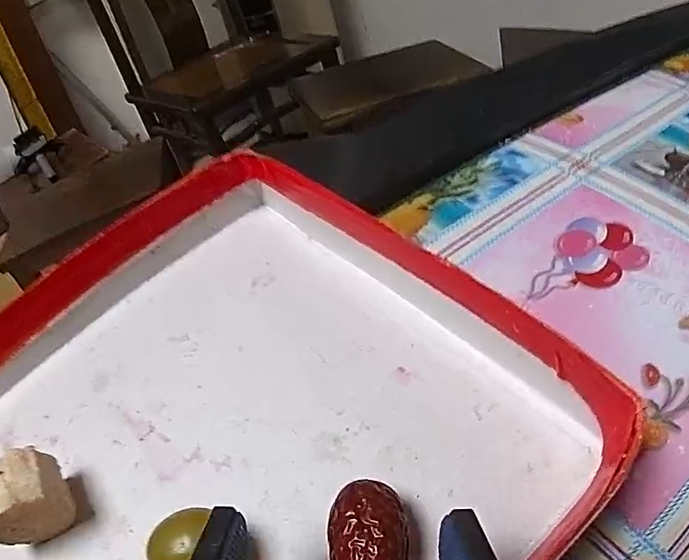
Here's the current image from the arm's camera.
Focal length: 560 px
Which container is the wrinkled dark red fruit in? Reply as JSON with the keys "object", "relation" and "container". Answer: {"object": "wrinkled dark red fruit", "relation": "in", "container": "white tray with a red rim"}
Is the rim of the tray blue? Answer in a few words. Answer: No, it is red.
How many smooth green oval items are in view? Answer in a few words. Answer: Just one
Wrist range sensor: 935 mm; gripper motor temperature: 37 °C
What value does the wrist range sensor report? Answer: The wrist range sensor reports 935 mm.
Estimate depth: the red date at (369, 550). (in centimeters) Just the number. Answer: 12.9
